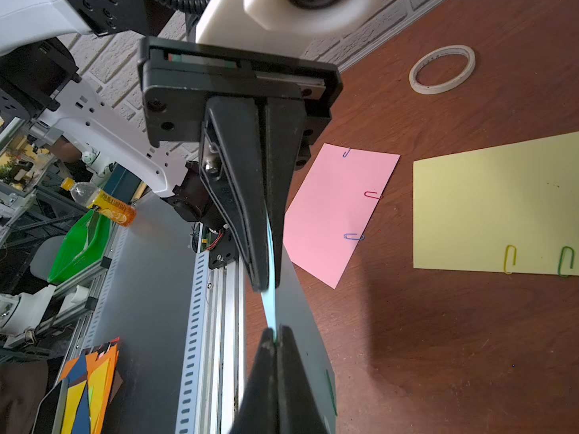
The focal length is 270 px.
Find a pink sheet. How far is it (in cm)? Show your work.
Position in the image: (330, 211)
Opposite edges: (302, 267), (360, 150)
Size in pixels = √((360 − 302)² + (267 − 150)²) = 131 px
True size ≈ 20.5 cm
Depth = focal length × true size ÷ size in pixels = 270 × 20.5 ÷ 131 = 42.3 cm
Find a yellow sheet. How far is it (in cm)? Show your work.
Position in the image: (544, 194)
Opposite edges: (543, 138), (543, 273)
Size in pixels = 273 − 138 = 135 px
True size ≈ 14.7 cm
Depth = focal length × true size ÷ size in pixels = 270 × 14.7 ÷ 135 = 29.4 cm
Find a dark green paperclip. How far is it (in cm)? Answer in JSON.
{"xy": [566, 276], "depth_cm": 24.0}
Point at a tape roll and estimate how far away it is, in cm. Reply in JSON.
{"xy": [463, 50], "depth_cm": 42.5}
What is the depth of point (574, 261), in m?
0.24
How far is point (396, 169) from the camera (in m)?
0.40
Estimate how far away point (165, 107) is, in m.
0.13
